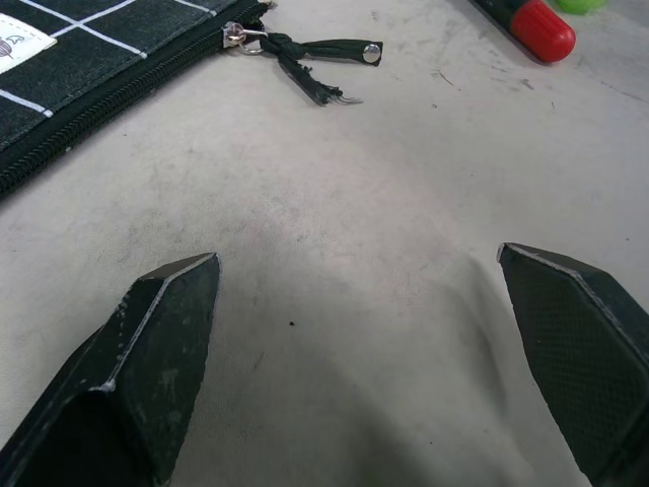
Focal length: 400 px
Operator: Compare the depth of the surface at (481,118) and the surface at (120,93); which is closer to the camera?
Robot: the surface at (120,93)
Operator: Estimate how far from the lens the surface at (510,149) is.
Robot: 143 mm
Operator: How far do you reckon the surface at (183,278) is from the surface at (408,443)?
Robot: 59 mm
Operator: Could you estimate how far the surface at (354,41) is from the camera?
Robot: 168 mm
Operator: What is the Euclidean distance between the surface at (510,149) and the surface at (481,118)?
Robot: 19 mm
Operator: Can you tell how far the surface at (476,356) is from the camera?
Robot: 97 mm
